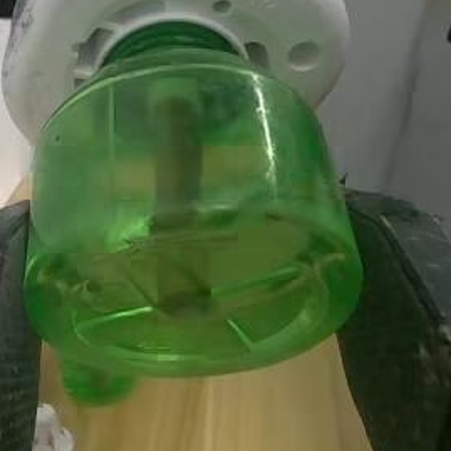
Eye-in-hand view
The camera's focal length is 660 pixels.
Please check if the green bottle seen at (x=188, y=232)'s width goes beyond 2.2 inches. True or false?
False.
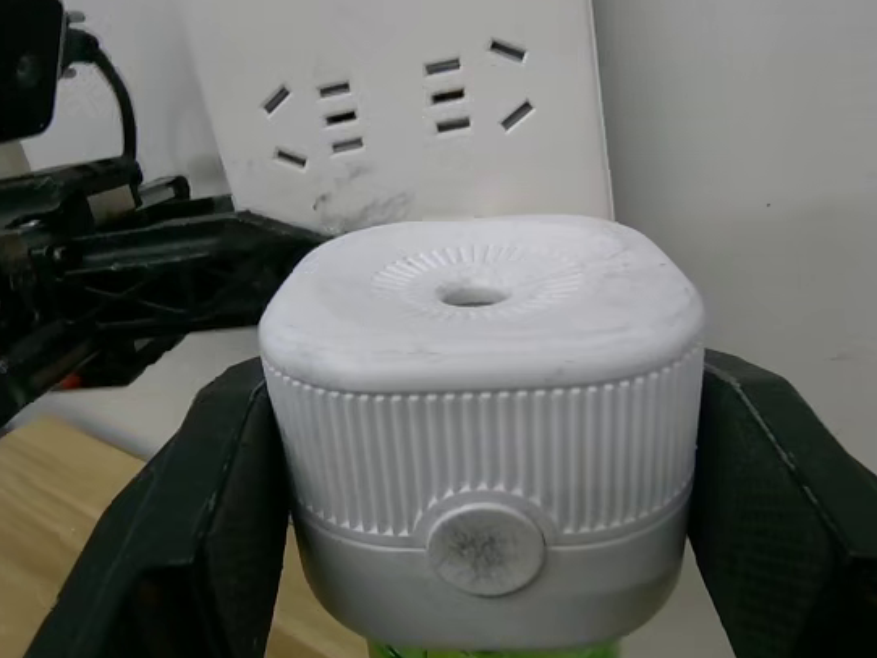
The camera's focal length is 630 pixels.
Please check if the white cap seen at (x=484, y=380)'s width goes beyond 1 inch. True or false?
True.
